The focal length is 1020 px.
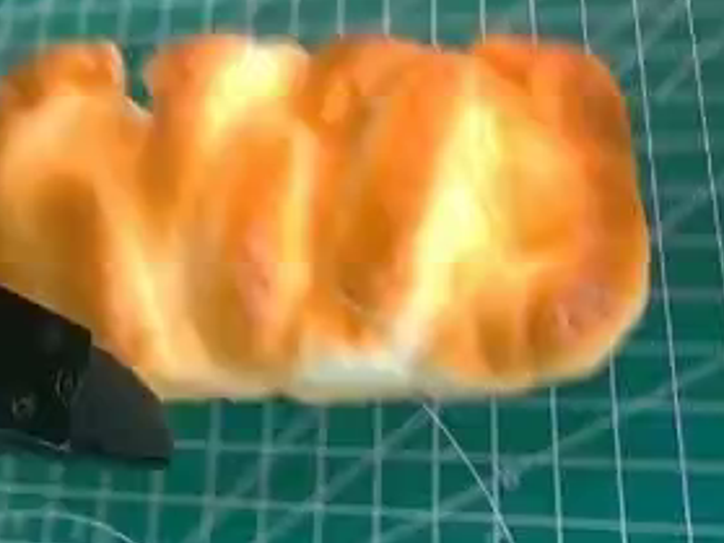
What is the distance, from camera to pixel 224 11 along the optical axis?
0.712 feet

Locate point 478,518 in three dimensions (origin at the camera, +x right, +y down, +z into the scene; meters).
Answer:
(0.018, 0.040, 0.176)

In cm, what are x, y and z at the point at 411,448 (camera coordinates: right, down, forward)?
(0.8, 3.0, 18.0)

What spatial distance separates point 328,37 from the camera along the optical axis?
0.212 m

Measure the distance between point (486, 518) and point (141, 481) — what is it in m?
0.059

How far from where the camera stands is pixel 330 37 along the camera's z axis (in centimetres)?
21.2

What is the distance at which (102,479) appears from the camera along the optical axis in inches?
7.17

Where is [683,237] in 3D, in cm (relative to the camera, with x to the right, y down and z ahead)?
(5.6, -0.6, 19.0)

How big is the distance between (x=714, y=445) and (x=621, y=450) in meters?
0.014

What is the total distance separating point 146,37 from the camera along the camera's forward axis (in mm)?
217

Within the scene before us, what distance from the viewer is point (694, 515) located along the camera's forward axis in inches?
6.83

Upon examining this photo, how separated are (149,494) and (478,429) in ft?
0.191

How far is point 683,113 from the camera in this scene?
0.655 ft

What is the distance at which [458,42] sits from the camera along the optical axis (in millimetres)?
209

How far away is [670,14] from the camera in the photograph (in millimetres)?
208
